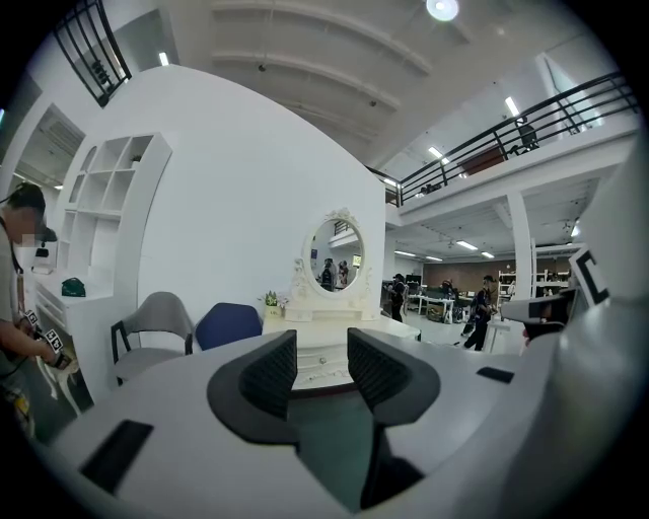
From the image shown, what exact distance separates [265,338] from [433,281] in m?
7.70

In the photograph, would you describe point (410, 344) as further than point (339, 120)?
No

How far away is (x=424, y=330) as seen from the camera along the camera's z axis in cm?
403.5

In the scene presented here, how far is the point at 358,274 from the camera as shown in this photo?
124.1cm

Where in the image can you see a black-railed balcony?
(508, 138)

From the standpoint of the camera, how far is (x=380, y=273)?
134.3cm

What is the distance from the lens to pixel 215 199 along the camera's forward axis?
91.5 centimetres

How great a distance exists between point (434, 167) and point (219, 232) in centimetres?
465.3

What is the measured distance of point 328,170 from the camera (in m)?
1.22

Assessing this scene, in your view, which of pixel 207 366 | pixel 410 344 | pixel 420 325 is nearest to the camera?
pixel 207 366

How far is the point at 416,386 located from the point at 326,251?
114.3cm

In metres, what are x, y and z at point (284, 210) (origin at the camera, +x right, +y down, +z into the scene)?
(-0.281, -0.346, 1.079)

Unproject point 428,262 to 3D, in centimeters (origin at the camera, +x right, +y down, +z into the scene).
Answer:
(458.8, 19.8, 590.3)

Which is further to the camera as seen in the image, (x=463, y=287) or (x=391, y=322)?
(x=463, y=287)

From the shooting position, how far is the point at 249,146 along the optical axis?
3.286 feet

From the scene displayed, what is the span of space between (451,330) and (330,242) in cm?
560.8

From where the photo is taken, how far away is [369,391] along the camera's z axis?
0.08m

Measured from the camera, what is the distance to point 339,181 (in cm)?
125.0
